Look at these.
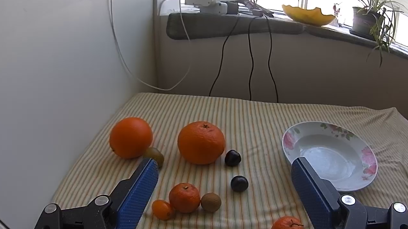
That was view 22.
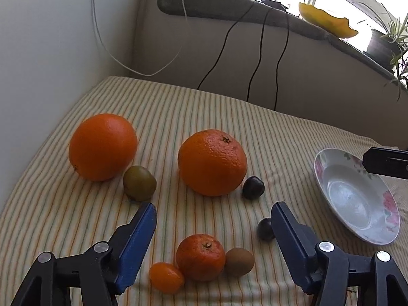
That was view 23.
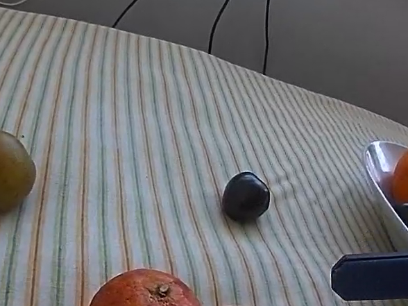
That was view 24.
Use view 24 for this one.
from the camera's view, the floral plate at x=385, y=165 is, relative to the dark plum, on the right.
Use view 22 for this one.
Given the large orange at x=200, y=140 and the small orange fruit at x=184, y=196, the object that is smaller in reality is the small orange fruit.
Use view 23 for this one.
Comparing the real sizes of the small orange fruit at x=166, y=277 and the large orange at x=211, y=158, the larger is the large orange.
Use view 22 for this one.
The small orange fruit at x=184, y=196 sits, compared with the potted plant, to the left in the photo.
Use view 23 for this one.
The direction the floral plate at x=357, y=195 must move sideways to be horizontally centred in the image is left.
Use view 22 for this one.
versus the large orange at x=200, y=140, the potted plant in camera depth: farther
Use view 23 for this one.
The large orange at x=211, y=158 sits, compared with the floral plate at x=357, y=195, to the left in the photo.
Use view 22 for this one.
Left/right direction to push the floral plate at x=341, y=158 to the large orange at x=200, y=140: left.
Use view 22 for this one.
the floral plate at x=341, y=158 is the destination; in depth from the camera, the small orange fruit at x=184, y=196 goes farther
